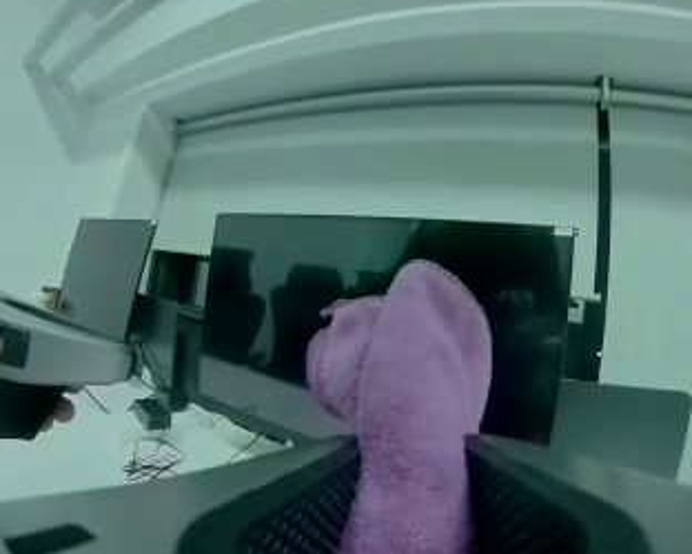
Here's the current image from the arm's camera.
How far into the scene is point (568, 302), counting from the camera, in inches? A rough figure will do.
13 in
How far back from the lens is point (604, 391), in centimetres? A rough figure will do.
41 cm
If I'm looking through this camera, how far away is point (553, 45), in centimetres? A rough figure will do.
62 cm
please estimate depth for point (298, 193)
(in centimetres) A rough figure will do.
111 cm
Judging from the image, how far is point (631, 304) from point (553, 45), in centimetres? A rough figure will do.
69 cm
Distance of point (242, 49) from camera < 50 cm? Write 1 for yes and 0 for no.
0
